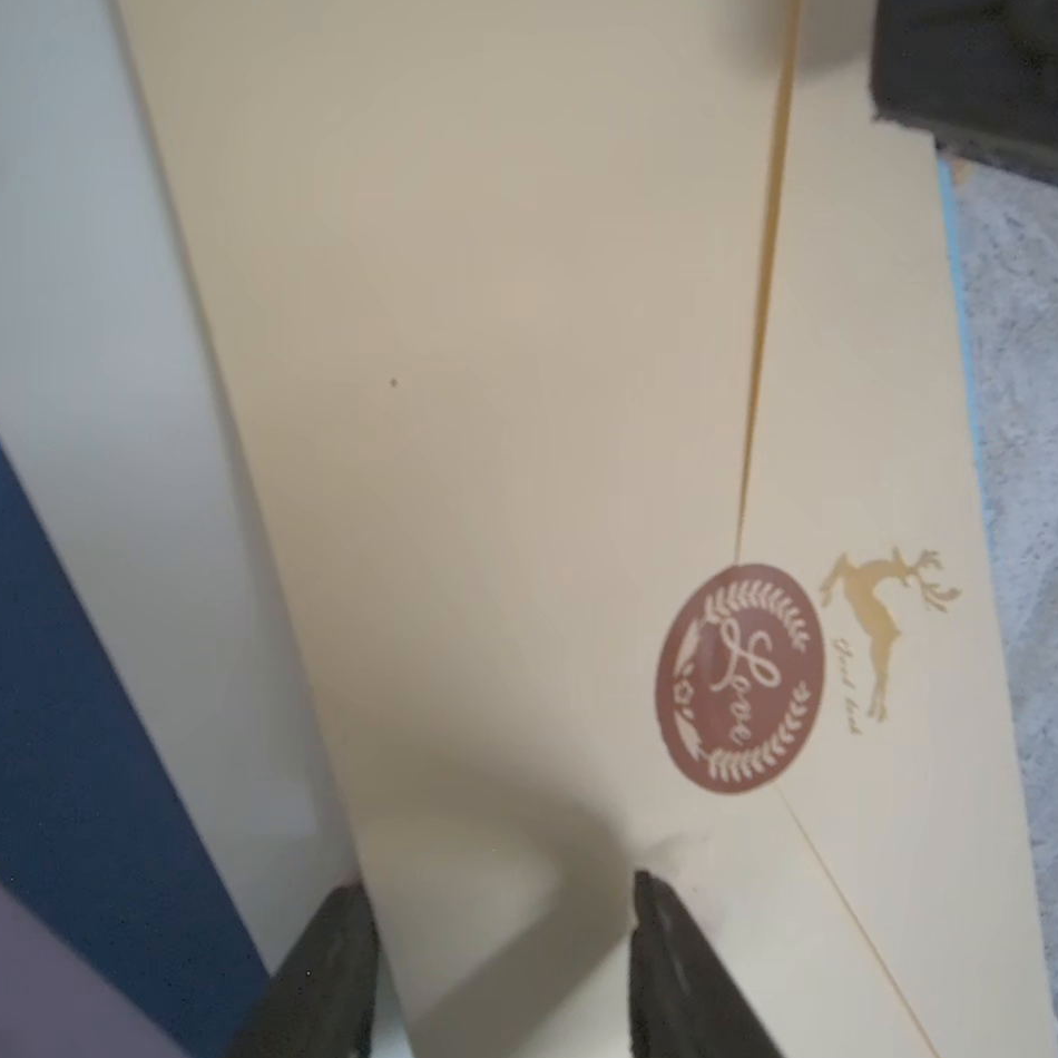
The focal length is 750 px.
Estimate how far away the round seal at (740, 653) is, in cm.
10.5
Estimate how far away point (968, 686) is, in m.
0.129
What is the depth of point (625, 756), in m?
0.103
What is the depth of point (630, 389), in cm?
9.8
